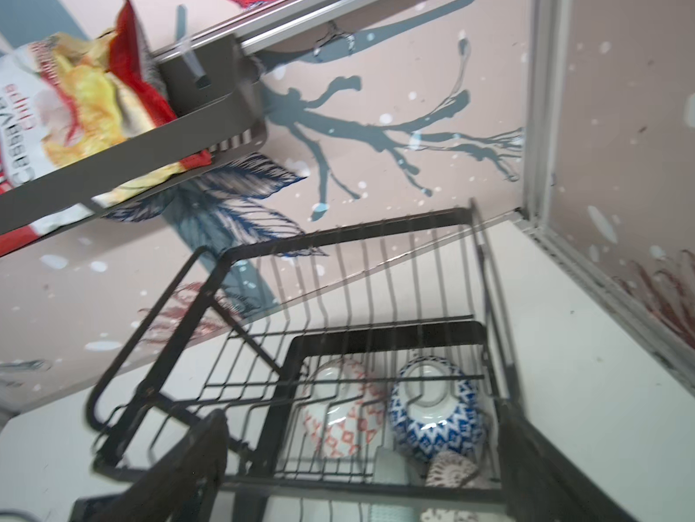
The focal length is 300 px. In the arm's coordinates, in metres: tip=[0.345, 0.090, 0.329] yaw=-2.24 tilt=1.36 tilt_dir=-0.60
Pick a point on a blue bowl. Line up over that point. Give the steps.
Blue bowl: pixel (434, 416)
Going straight down, the gripper lands: below the image
Offset right in the image ≈ 0.008 m
Offset up in the image ≈ 0.102 m
Image right, in the arm's axes = (cos(yaw), sin(yaw)) = (cos(-2.24), sin(-2.24)) = (-0.620, -0.784)
Image up, in the arm's axes = (-sin(yaw), cos(yaw)) = (0.784, -0.620)
Move = offset right · image right + offset up · image up = 0.008 · (-0.620, -0.784) + 0.102 · (0.784, -0.620) = (0.075, -0.070) m
Goal = tip + move = (0.345, 0.090) + (0.075, -0.070) = (0.420, 0.020) m
Distance to move = √(0.075² + (-0.070)²) = 0.103 m
Lined up before the move (within 0.02 m)? 0.103 ≥ 0.02, so no
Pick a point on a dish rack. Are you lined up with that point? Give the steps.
Dish rack: pixel (408, 305)
Going straight down, the gripper lands: below the image
Offset right in the image ≈ -0.012 m
Offset up in the image ≈ 0.312 m
Image right, in the arm's axes = (cos(yaw), sin(yaw)) = (cos(-2.24), sin(-2.24)) = (-0.620, -0.784)
Image up, in the arm's axes = (-sin(yaw), cos(yaw)) = (0.784, -0.620)
Move = offset right · image right + offset up · image up = -0.012 · (-0.620, -0.784) + 0.312 · (0.784, -0.620) = (0.252, -0.184) m
Goal = tip + move = (0.345, 0.090) + (0.252, -0.184) = (0.597, -0.094) m
Distance to move = √(0.252² + (-0.184)²) = 0.312 m
Lined up (within 0.02 m)? 0.312 ≥ 0.02, so no
